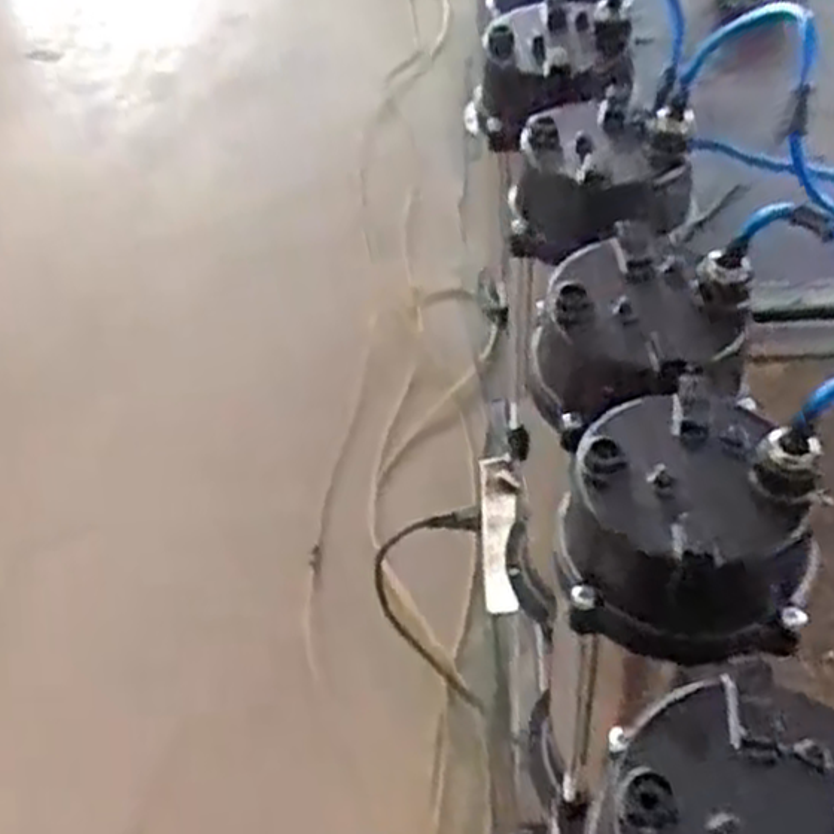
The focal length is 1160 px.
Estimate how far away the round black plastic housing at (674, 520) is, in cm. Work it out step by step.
Edge pixels: (688, 374), (688, 665)
True span ≈ 14.4 cm
Span in the image = 665 - 374 = 291 px
Distance = focal length × true span / span in the image = 1160 × 14.4 / 291 = 57.4 cm
